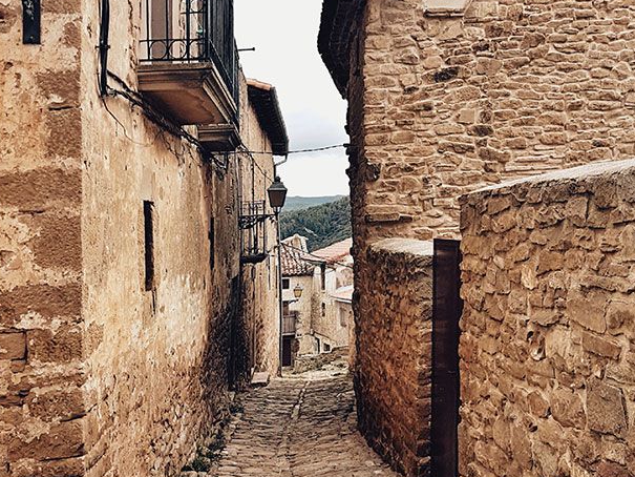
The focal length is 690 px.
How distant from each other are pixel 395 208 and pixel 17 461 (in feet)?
15.2

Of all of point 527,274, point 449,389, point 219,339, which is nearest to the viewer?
point 527,274

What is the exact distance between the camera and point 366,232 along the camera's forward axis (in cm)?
756

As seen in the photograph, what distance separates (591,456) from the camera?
95.0 inches

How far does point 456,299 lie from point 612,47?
4011 mm

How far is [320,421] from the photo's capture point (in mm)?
9526

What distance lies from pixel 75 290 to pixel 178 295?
10.2 feet

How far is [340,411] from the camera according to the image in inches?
393

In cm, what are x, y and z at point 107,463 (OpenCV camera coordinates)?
(-127, 136, 420)

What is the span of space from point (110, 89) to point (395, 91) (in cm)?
374

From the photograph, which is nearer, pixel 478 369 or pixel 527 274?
pixel 527 274

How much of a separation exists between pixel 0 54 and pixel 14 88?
0.19m

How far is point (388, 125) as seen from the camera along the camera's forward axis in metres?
7.37

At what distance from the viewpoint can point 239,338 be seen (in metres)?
12.3

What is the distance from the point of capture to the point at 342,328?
32400 mm

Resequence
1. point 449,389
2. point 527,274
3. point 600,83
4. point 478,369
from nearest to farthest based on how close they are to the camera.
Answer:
point 527,274 → point 478,369 → point 449,389 → point 600,83

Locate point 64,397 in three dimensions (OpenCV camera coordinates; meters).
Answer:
(-1.36, 0.85, 3.73)

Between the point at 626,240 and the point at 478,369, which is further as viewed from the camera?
the point at 478,369

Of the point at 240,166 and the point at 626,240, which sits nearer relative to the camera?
the point at 626,240

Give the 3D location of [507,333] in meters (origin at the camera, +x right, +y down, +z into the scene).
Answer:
(0.91, 0.45, 3.28)

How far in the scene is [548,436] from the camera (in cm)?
279

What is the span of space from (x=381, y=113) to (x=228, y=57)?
1.75 metres

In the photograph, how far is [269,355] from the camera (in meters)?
17.4
